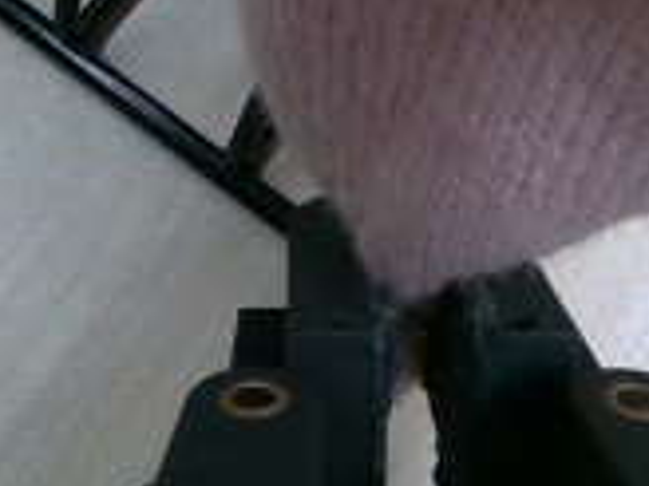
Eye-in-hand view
camera-to-spot at pixel column 362, row 436 distance:
3.2 in.
depth at the spot at pixel column 472, row 448:
3.1 in.
the spot at pixel column 9, row 472 distance from viewpoint:
4.8 in.
viewer distance to the spot at pixel column 461, row 452:
3.2 in.
camera range to the spot at pixel column 540, row 385:
3.0 in.
